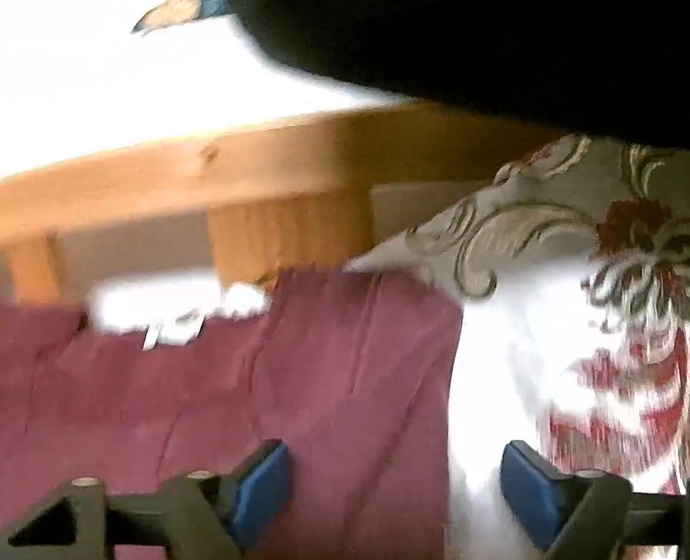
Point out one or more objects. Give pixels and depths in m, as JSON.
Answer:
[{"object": "bedspread", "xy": [661, 328], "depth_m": 0.161}, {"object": "garment", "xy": [247, 392], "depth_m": 0.241}]

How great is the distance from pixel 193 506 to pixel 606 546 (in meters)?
0.066

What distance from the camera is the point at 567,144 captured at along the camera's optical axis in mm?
236

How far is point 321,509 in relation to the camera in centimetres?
16.1

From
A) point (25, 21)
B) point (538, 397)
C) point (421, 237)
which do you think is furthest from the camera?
point (25, 21)

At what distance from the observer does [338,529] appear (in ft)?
0.513

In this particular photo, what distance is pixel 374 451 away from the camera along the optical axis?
171 mm

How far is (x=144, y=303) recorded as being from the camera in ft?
1.318

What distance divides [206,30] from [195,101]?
0.191 ft

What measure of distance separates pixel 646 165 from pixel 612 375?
4.21 inches

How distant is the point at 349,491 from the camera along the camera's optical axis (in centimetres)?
16.4

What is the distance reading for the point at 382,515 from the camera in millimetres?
157

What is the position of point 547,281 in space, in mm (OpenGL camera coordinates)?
(80, 0, -200)

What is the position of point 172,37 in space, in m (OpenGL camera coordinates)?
(-0.142, 0.196, -0.378)

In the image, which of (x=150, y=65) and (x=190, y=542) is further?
(x=150, y=65)

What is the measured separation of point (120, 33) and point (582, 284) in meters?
0.395

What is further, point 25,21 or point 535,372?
point 25,21

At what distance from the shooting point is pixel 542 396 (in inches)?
6.69
